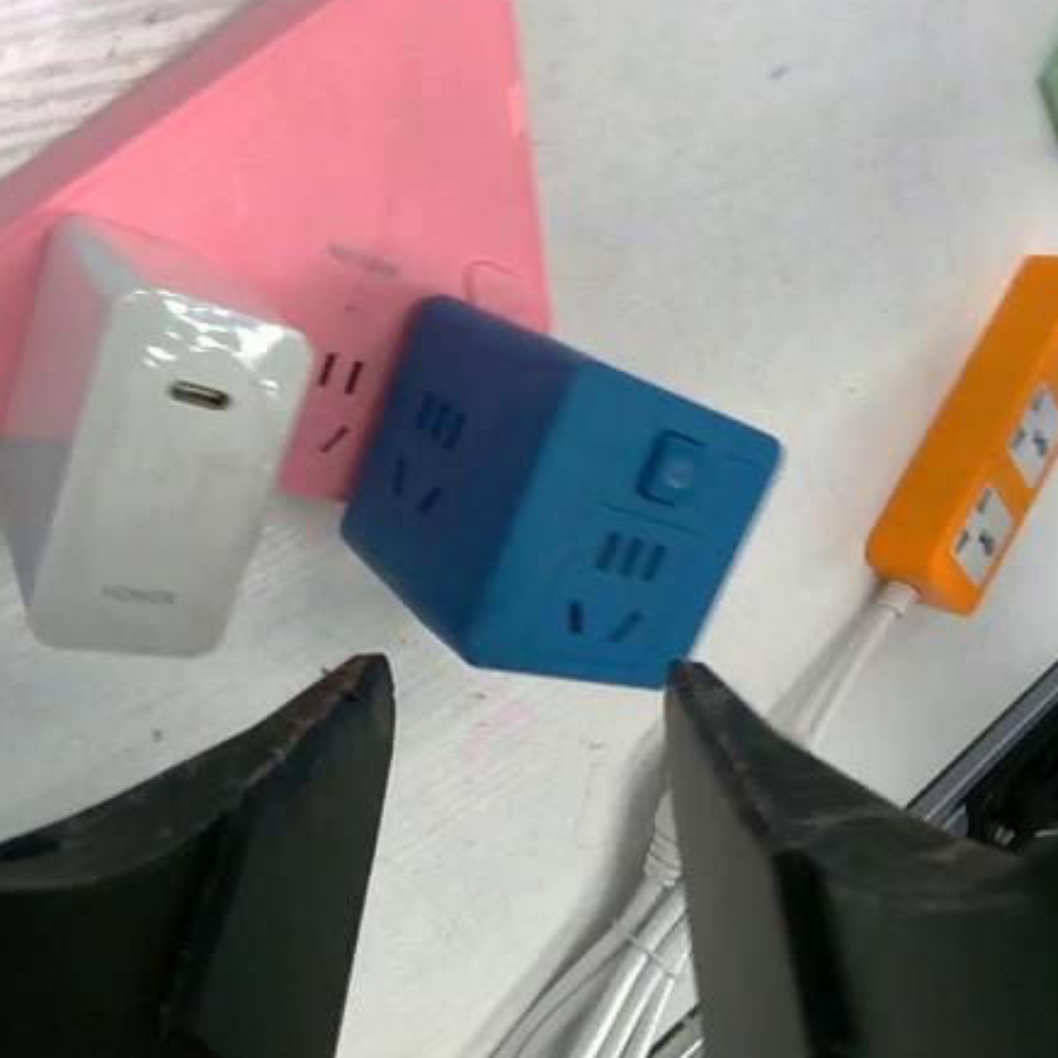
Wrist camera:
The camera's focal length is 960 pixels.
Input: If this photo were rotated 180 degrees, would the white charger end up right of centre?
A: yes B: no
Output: A
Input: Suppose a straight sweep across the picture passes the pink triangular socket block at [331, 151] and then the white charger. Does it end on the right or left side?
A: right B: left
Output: B
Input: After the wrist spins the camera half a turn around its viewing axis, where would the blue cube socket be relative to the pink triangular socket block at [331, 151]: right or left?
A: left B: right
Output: A
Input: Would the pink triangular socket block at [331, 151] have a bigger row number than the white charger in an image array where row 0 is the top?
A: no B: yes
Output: A
